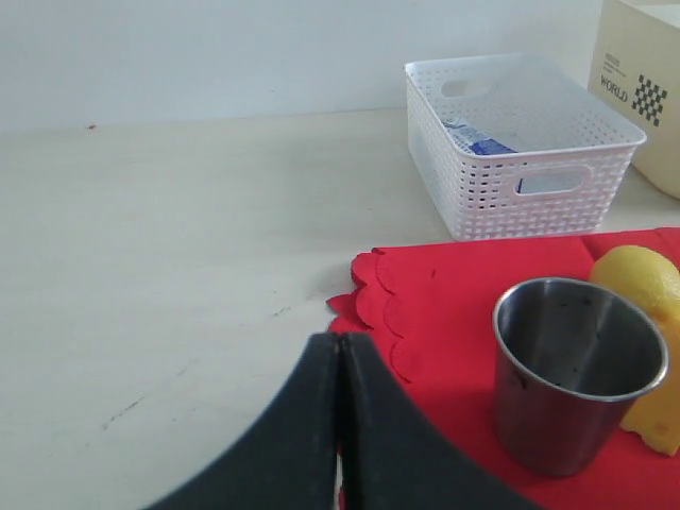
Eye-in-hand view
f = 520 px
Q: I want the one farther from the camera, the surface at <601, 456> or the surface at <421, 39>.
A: Of the surface at <601, 456> and the surface at <421, 39>, the more remote from the camera is the surface at <421, 39>.
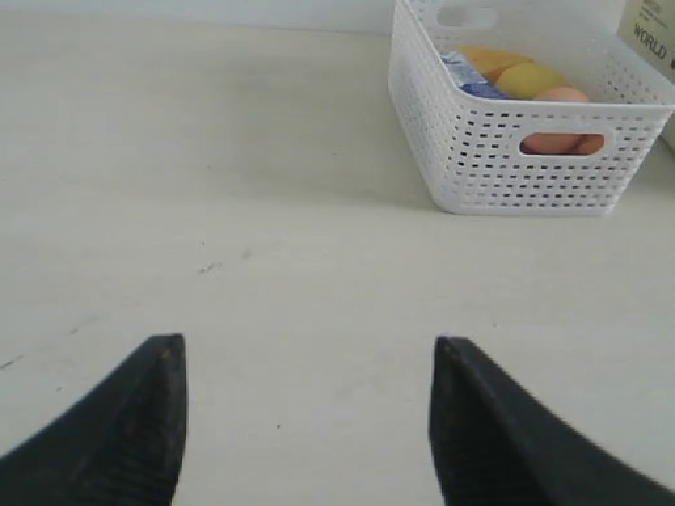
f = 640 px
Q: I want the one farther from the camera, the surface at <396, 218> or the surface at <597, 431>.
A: Of the surface at <396, 218> and the surface at <597, 431>, the more remote from the camera is the surface at <396, 218>.
